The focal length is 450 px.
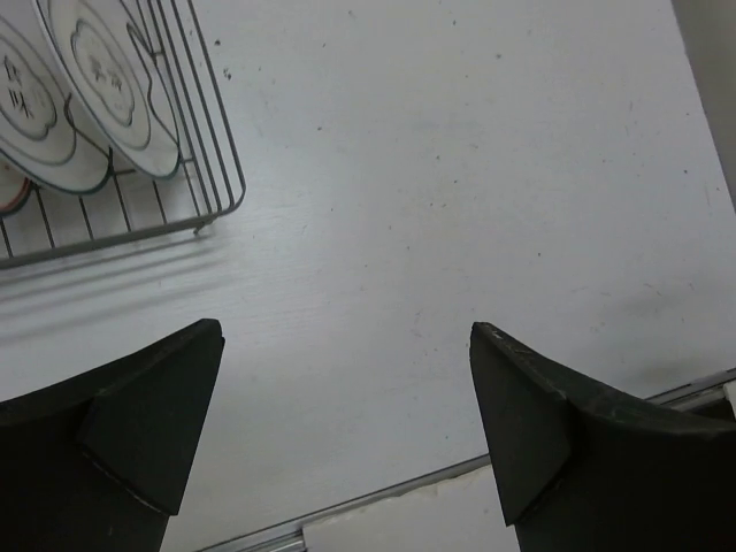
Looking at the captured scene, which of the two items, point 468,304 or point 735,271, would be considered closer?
point 468,304

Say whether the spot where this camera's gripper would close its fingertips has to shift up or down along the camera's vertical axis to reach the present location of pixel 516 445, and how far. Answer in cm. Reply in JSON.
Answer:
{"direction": "down", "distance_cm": 2.2}

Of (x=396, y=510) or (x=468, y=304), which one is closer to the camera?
(x=396, y=510)

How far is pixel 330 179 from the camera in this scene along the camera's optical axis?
1.594 ft

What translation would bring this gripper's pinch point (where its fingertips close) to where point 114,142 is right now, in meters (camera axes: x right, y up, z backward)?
(-0.167, 0.114, -0.165)

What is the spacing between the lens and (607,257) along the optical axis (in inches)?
23.67

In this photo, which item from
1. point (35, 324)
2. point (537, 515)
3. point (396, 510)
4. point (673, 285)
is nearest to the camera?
point (537, 515)

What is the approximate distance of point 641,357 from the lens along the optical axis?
23.33 inches

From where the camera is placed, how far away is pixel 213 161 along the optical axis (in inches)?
17.63

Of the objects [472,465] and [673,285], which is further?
[673,285]

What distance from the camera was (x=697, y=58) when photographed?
28.99 inches

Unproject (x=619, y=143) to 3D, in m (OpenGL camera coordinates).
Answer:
(0.375, 0.198, -0.644)

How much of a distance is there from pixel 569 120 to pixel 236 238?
1.583 feet

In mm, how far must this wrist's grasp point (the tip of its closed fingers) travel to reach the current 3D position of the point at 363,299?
327

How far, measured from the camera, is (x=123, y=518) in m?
0.091

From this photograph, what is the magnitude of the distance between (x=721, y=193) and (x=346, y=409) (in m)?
0.687

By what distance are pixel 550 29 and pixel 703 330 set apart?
483 mm

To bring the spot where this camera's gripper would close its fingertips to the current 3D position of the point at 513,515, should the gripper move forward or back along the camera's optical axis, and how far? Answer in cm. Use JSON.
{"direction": "back", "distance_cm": 4.2}

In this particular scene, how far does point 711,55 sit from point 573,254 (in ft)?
1.550

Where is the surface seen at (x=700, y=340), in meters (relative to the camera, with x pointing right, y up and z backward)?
(0.486, -0.086, -0.634)

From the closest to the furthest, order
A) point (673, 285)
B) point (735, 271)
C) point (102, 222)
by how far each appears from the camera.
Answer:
point (102, 222) < point (673, 285) < point (735, 271)

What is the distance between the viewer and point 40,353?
14.74 inches

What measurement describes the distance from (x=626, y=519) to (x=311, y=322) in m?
0.398

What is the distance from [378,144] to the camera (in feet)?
1.681

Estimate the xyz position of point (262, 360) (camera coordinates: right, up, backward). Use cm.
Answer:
(-9.2, -7.7, -43.2)

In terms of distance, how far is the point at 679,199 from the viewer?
667 millimetres
